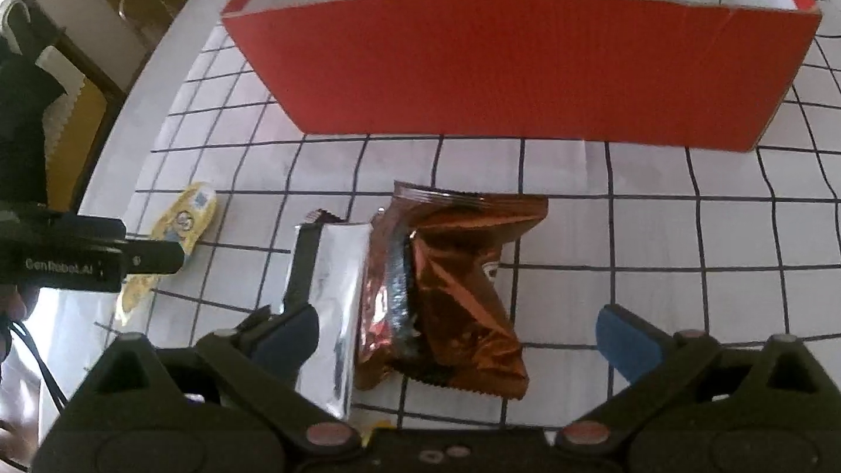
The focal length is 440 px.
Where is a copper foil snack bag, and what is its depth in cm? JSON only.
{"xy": [434, 319], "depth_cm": 15.6}
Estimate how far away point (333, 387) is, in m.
0.18
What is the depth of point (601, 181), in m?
0.22
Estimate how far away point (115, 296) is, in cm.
24.8
